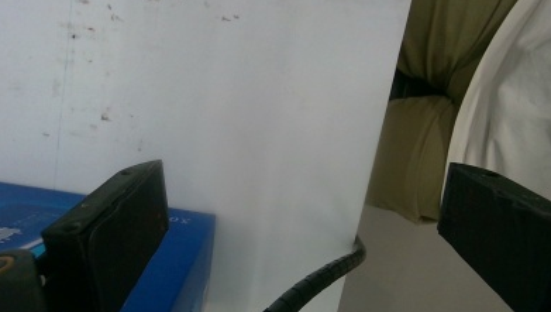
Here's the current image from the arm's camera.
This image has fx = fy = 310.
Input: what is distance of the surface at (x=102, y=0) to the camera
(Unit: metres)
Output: 0.266 m
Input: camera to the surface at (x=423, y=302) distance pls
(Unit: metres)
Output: 1.007 m
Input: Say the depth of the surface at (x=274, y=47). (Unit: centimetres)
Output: 27.7 cm
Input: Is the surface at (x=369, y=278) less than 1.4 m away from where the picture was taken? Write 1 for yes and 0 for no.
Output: 1
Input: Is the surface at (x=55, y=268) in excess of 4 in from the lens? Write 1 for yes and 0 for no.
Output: 0
